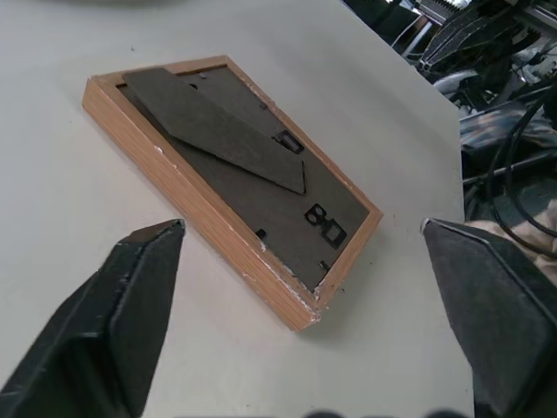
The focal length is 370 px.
Work out how far the surface at (284,49) is from the camera's viewpoint. I need it in cm. Just the number. 37.0
Say the depth of the surface at (43,215). I need it in cm. Just the number. 15.7
Quick one: depth of the surface at (370,105)? I need it in cm. Just the number. 40.4
Quick one: depth of the surface at (450,282)? I need it in cm. Just the number. 9.0
what is distance of the surface at (188,199) to the camera
I need it in cm. Just the number. 18.9
How far away does the surface at (136,203) sit from the point where this was shot? I need it in cm. Just the number. 18.4
